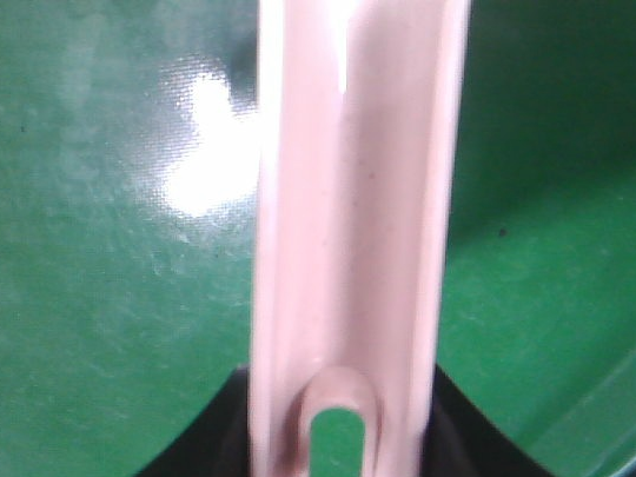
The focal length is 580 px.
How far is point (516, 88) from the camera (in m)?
0.155
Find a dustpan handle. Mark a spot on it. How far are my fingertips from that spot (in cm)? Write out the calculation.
Where the fingertips would meet: pixel (337, 402), depth: about 12.0 cm
Dustpan handle: pixel (358, 75), depth: about 11.0 cm
Ahead = object depth - fingertip depth = 11.0 - 12.0 = -1.0 cm
Right of the fingertips: about 0.4 cm
Down from the fingertips: about -6.4 cm
Total distance = sqrt(ahead^2 + right^2 + down^2) = sqrt((-1.0)^2 + 0.4^2 + (-6.4)^2) = 6.5 cm
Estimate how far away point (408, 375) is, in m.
0.103
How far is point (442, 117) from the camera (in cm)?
10.5
